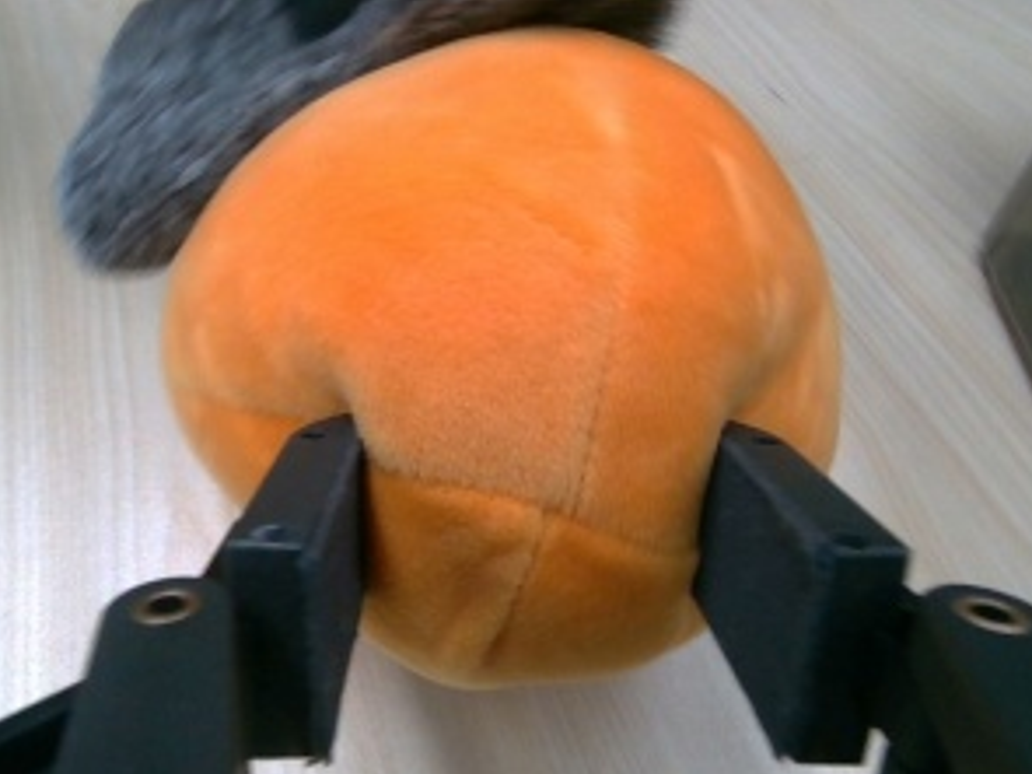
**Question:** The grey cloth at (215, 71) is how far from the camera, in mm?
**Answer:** 146 millimetres

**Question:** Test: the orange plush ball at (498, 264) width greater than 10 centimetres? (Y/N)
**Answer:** N

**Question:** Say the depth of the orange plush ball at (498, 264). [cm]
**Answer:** 8.7 centimetres

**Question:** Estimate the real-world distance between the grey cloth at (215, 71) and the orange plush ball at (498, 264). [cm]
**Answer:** 9.3 centimetres

